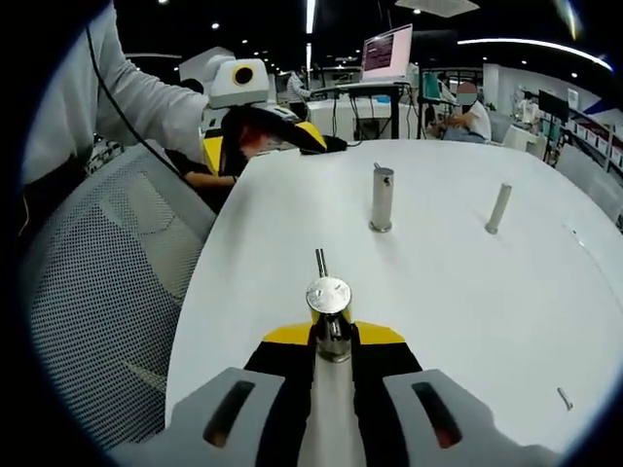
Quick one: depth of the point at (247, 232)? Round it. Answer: 23 cm
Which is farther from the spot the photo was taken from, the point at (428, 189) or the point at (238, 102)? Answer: The point at (428, 189)
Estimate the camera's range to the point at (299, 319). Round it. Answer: 14 cm
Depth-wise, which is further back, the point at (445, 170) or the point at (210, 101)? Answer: The point at (445, 170)
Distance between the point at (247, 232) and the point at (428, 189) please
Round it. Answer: 26 cm
